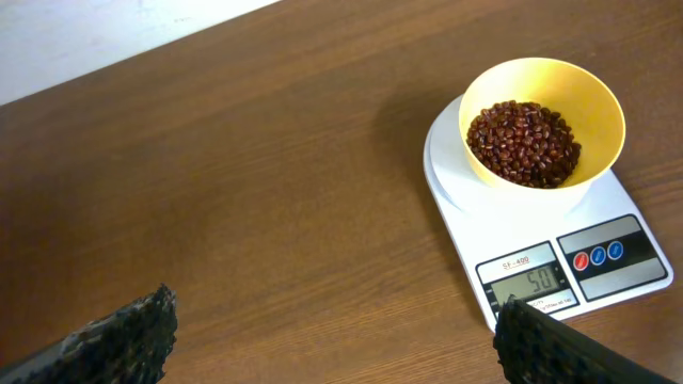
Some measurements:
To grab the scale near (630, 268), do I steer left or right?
Right
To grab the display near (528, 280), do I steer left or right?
Right
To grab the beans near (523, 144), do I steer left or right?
Right
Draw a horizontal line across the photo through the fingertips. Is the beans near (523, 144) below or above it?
Above
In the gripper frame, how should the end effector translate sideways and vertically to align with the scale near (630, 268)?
9 in right; 4 in down
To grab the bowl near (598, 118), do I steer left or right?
Right
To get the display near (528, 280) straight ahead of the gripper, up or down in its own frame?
Down
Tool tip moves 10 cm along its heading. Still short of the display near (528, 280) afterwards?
Yes
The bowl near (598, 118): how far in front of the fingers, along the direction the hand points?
Approximately 8 in
